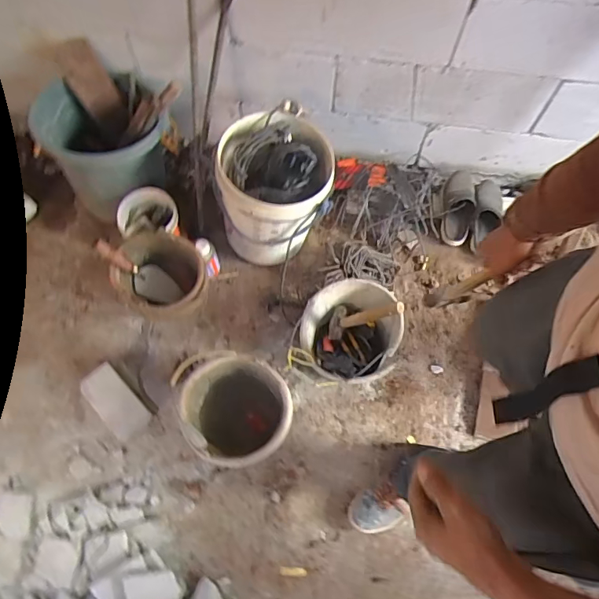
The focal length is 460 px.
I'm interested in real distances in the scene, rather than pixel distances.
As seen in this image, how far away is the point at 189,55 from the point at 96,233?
666 mm

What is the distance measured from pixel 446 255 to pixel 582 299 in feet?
3.536

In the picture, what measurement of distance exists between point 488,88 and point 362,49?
384mm

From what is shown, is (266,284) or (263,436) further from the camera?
(266,284)

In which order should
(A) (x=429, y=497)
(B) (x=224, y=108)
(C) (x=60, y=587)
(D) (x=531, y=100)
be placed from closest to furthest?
(A) (x=429, y=497), (C) (x=60, y=587), (D) (x=531, y=100), (B) (x=224, y=108)

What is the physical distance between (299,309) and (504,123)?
0.856m

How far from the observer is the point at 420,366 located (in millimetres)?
1351

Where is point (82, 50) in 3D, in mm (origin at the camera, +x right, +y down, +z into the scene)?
(-609, -697, 1276)

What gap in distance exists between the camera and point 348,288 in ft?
4.191

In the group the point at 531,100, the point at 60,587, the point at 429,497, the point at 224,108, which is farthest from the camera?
the point at 224,108

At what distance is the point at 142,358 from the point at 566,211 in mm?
1184

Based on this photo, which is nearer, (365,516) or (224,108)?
(365,516)

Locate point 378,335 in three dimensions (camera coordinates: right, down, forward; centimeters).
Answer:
(22.9, 10.4, 131.9)

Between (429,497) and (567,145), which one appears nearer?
(429,497)

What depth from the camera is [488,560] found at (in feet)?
1.297

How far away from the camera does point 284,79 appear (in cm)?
134.5

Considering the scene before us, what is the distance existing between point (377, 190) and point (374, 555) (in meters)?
1.085

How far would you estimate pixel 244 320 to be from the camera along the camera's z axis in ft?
4.546

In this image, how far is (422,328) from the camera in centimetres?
140.3

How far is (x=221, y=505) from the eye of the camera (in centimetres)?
122.2

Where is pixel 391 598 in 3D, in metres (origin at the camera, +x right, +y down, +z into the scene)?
(0.226, 0.737, 1.122)

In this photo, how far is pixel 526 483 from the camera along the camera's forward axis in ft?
1.686

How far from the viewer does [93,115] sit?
143.5 cm
